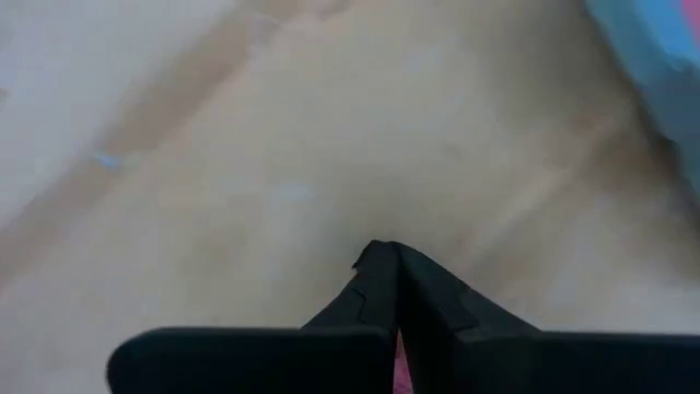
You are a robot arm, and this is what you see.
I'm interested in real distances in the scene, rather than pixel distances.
Calculate the distance from point 386,119 to point 209,130. Roughly is fine. Use a full sentence.
Point 209,130 lies at a distance from point 386,119 of about 0.05 m.
Say the depth of point 277,219. Roughly is fine. Tell me briefly.
Point 277,219 is at a depth of 0.10 m.
What's the distance to point 209,130 from the camera position? Roughly is fine. Tell me briefly.
From the lens, point 209,130 is about 0.10 m away.
Estimate the distance from the camera to point 26,240. Roughly is fine. Tell me briefly.
The distance between the lens and point 26,240 is 0.10 m.
Quick check: how far is point 210,236 from point 566,257? Roughly is fine. Use a full sentence.
The direct distance between point 210,236 and point 566,257 works out to 0.11 m.
Find the depth of point 566,257. Roughly is fine. Tell me briefly.
The range from the camera to point 566,257 is 0.11 m.
